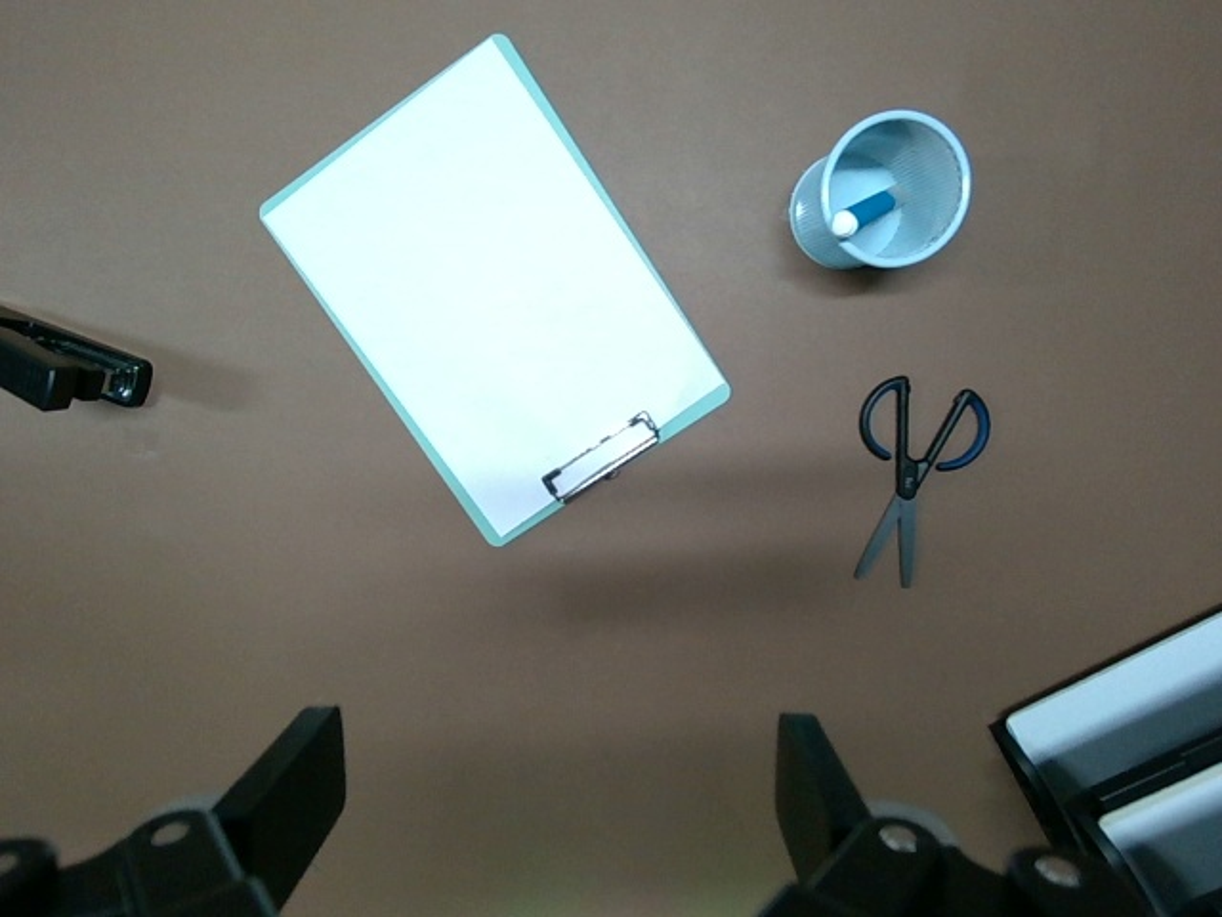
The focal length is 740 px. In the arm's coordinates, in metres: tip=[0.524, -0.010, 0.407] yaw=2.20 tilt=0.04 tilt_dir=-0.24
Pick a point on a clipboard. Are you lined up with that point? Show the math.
Clipboard: pixel (461, 243)
Going straight down, the gripper lands at: (611, 466)
Offset right in the picture ~ -0.109 m
Offset up in the picture ~ 0.167 m
Picture right, in the arm's axes = (cos(yaw), sin(yaw)) = (cos(2.20), sin(2.20)) = (-0.589, 0.808)
Picture up, in the arm's axes = (-sin(yaw), cos(yaw)) = (-0.808, -0.589)
Move = offset right * picture right + offset up * picture up = -0.109 * (-0.589, 0.808) + 0.167 * (-0.808, -0.589) = (-0.071, -0.186) m
New position = tip + move = (0.524, -0.010) + (-0.071, -0.186) = (0.453, -0.196) m
Distance to move = sqrt((-0.071)**2 + (-0.186)**2) = 0.199 m
Lined up (within 0.02 m)? 0.199 >= 0.02, so no
